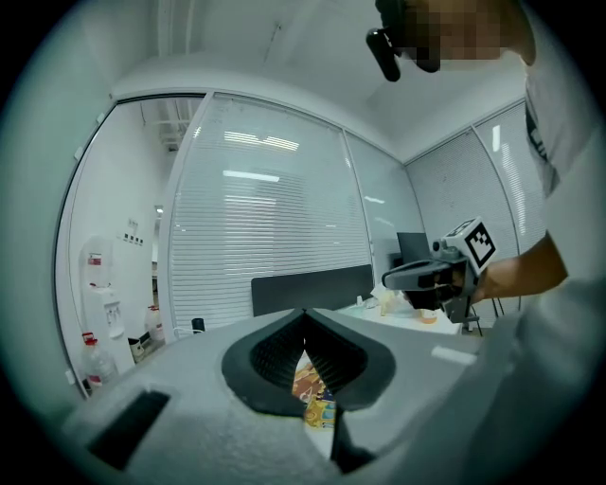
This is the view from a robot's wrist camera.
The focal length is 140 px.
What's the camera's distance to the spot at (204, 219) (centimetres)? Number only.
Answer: 61
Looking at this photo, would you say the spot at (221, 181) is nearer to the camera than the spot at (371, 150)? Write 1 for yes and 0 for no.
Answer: 1
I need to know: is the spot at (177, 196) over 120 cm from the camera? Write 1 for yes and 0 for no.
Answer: 0
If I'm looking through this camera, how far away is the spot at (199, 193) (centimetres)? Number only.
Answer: 61
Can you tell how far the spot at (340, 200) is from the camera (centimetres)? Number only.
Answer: 101
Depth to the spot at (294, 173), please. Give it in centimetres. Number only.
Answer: 88
